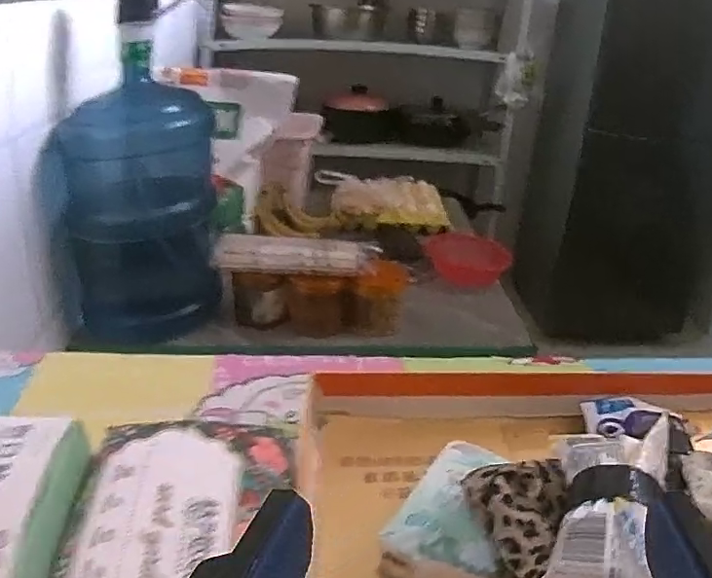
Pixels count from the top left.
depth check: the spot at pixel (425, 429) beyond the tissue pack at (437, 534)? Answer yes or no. Yes.
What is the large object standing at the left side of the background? It is a large plastic water jug.
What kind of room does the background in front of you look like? A kitchen or pantry area
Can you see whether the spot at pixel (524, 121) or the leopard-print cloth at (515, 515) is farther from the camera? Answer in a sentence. The spot at pixel (524, 121) is more distant.
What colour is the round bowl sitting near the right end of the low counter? The bowl is pinkish red.
